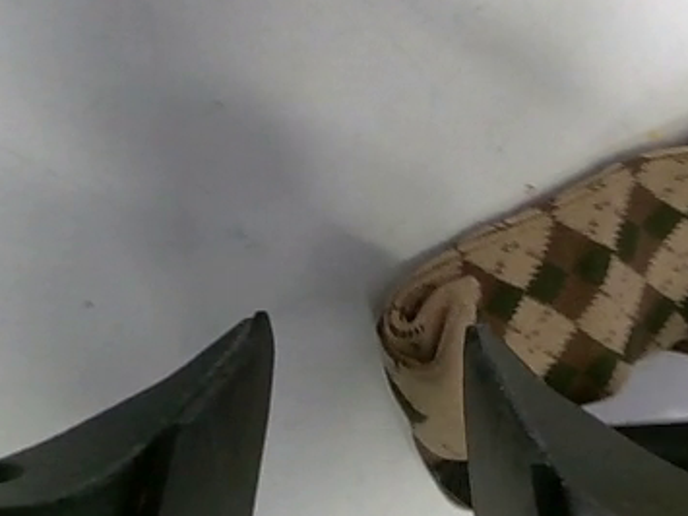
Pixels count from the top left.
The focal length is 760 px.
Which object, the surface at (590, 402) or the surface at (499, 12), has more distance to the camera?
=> surface at (590, 402)
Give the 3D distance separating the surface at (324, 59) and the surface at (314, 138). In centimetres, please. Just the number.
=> 1.7
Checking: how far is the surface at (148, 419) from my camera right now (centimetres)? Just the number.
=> 9.5
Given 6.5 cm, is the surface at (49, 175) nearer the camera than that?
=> No
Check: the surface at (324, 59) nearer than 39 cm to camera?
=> Yes
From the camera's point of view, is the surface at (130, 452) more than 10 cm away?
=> No
